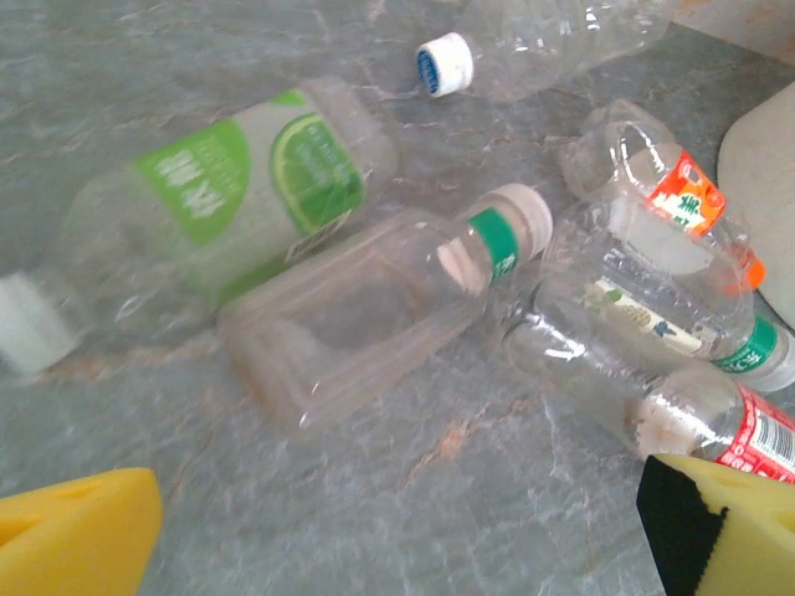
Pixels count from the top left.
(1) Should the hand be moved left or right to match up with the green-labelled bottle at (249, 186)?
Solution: left
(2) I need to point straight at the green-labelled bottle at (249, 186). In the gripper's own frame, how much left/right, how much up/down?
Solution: left: 5.5 centimetres, up: 3.2 centimetres
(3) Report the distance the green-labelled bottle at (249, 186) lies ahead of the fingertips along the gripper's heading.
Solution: 10.7 centimetres
